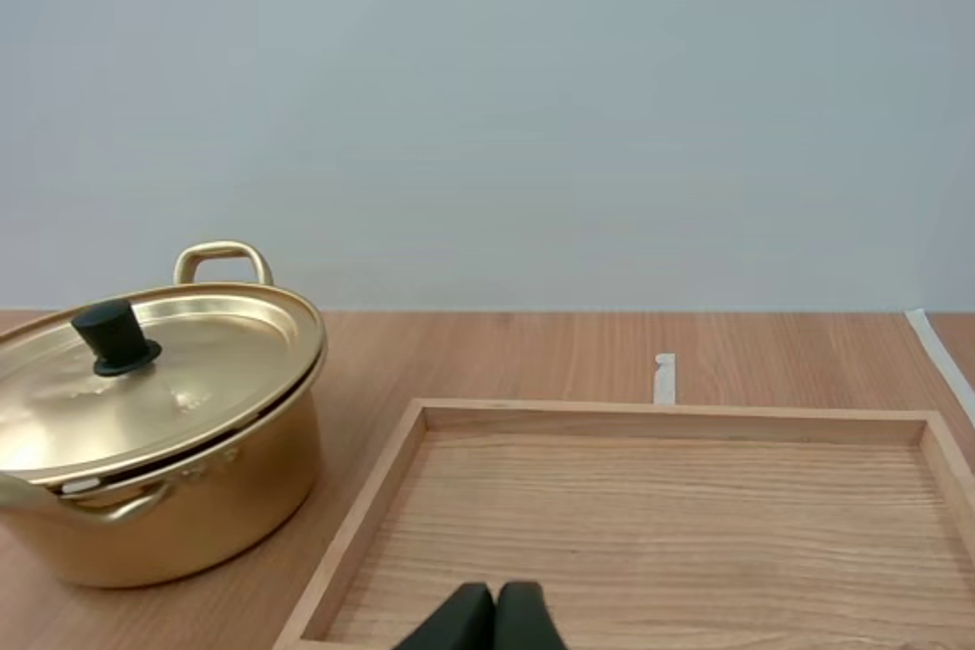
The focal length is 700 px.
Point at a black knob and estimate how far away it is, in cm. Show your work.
Position in the image: (109, 329)
Edge pixels: (100, 302), (132, 369)
Size in pixels = √((132 − 100)² + (369 − 302)²) = 74 px
Physical size ≈ 3.0 cm
Distance = focal length × physical size ÷ size in pixels = 700 × 3.0 ÷ 74 = 28.4 cm
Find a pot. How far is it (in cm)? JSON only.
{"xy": [156, 454], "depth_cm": 24.3}
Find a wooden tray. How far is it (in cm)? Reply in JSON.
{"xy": [763, 575], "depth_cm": 26.9}
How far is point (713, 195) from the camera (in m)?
0.425
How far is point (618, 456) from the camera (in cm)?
33.4
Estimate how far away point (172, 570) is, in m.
0.285
